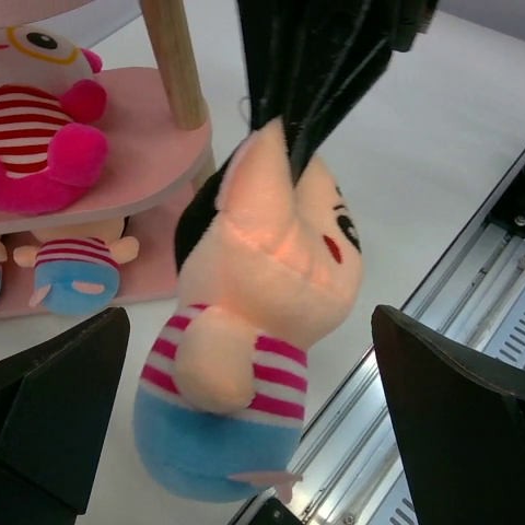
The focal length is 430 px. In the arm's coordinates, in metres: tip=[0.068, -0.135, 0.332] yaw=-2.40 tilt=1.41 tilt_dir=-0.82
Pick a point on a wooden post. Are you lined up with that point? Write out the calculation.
Wooden post: at (172, 37)
Going straight down, the gripper lands at: (253, 340)
Gap right in the image ≈ -0.059 m
Gap up in the image ≈ 0.236 m
Image right, in the arm's axes = (cos(yaw), sin(yaw)) = (cos(-2.40), sin(-2.40)) = (-0.737, -0.675)
Image up, in the arm's axes = (-sin(yaw), cos(yaw)) = (0.675, -0.737)
Move = gap right × image right + gap up × image up = -0.059 × (-0.737, -0.675) + 0.236 × (0.675, -0.737) = (0.203, -0.134) m
Target = tip + move = (0.068, -0.135) + (0.203, -0.134) = (0.271, -0.269) m
Length of the move = √(0.203² + (-0.134)²) = 0.243 m
Lined up (within 0.02 m)? 0.243 ≥ 0.02, so no
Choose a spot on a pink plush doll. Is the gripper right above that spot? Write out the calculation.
Pink plush doll: at (14, 108)
Going straight down, the gripper lands at: (253, 340)
Gap right in the image ≈ -0.177 m
Gap up in the image ≈ 0.195 m
Image right, in the arm's axes = (cos(yaw), sin(yaw)) = (cos(-2.40), sin(-2.40)) = (-0.737, -0.675)
Image up, in the arm's axes = (-sin(yaw), cos(yaw)) = (0.675, -0.737)
Move = gap right × image right + gap up × image up = -0.177 × (-0.737, -0.675) + 0.195 × (0.675, -0.737) = (0.262, -0.024) m
Target = tip + move = (0.068, -0.135) + (0.262, -0.024) = (0.330, -0.159) m
Length of the move = √(0.262² + (-0.024)²) = 0.263 m
Lined up (within 0.02 m)? 0.263 ≥ 0.02, so no
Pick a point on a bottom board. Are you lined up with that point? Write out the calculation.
Bottom board: at (148, 278)
Going straight down, the gripper lands at: (253, 340)
Gap right in the image ≈ -0.149 m
Gap up in the image ≈ 0.182 m
Image right, in the arm's axes = (cos(yaw), sin(yaw)) = (cos(-2.40), sin(-2.40)) = (-0.737, -0.675)
Image up, in the arm's axes = (-sin(yaw), cos(yaw)) = (0.675, -0.737)
Move = gap right × image right + gap up × image up = -0.149 × (-0.737, -0.675) + 0.182 × (0.675, -0.737) = (0.233, -0.034) m
Target = tip + move = (0.068, -0.135) + (0.233, -0.034) = (0.301, -0.169) m
Length of the move = √(0.233² + (-0.034)²) = 0.235 m
Lined up (within 0.02 m)? 0.235 ≥ 0.02, so no
